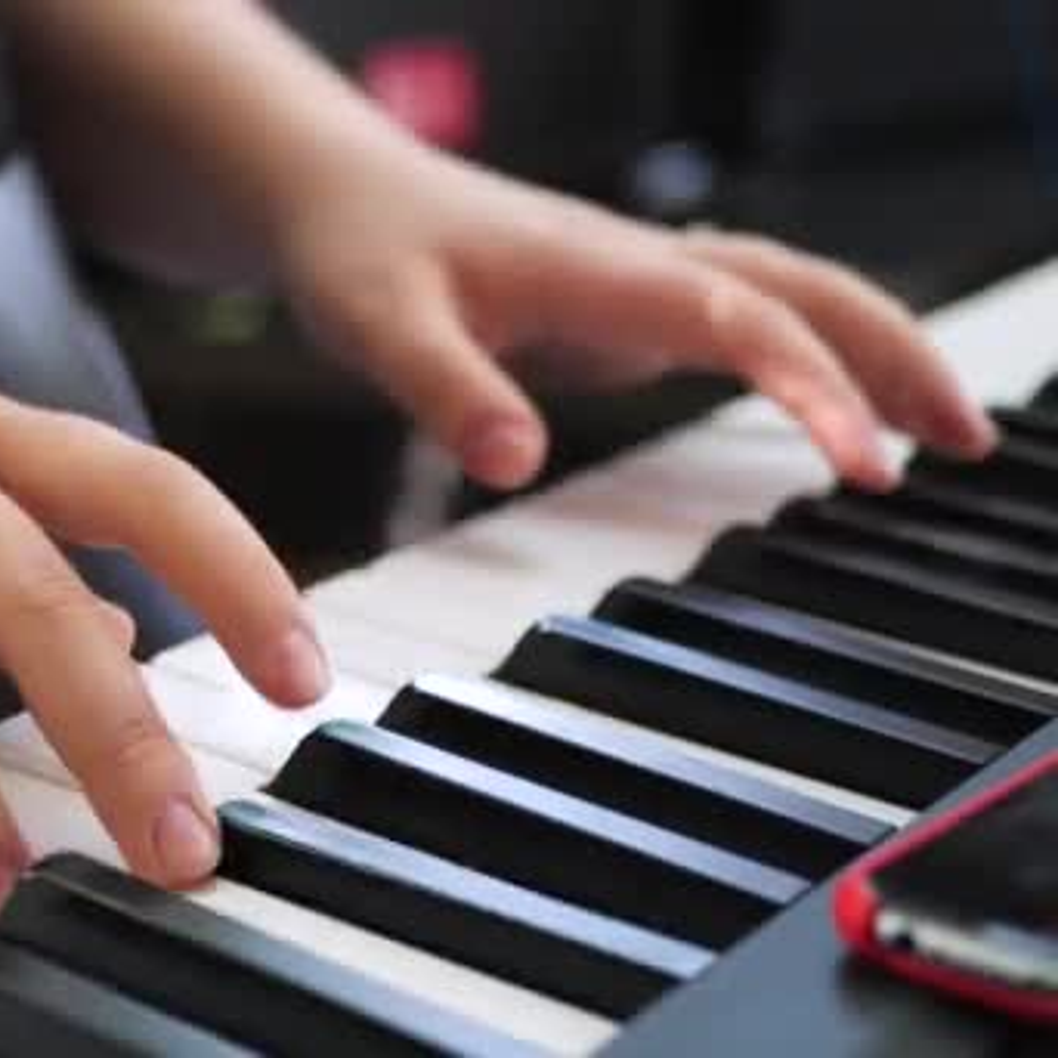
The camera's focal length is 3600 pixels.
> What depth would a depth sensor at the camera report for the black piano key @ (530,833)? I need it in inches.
21.3
